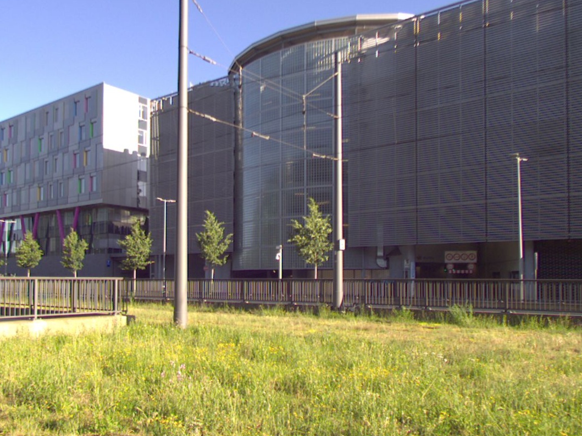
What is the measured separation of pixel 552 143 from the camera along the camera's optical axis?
42.4m

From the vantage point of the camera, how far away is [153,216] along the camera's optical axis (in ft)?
214

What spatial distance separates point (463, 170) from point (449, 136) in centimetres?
297

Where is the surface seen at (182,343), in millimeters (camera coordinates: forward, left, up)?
(10508, 2148, -2405)

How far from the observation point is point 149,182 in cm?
6612

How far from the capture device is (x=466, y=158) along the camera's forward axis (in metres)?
45.6

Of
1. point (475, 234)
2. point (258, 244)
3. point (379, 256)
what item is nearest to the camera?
point (475, 234)

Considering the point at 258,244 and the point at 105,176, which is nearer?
the point at 258,244

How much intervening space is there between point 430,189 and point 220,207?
2488cm

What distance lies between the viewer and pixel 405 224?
4780cm

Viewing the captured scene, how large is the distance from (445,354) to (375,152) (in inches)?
1615

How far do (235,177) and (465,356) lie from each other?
169ft

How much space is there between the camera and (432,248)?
52.8 meters

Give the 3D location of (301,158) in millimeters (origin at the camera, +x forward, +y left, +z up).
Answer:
(53690, -904, 5519)

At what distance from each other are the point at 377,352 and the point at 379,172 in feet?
141

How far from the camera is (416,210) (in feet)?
155

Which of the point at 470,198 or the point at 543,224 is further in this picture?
the point at 470,198

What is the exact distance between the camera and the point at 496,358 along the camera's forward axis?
8.79 metres

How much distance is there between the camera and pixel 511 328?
53.6ft

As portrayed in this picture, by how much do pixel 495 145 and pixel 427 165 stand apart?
18.9 ft

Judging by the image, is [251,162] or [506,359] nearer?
[506,359]

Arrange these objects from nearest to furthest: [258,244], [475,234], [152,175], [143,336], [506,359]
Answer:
[506,359], [143,336], [475,234], [258,244], [152,175]

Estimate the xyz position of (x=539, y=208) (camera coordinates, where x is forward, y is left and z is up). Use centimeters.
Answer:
(4245, -1757, 54)
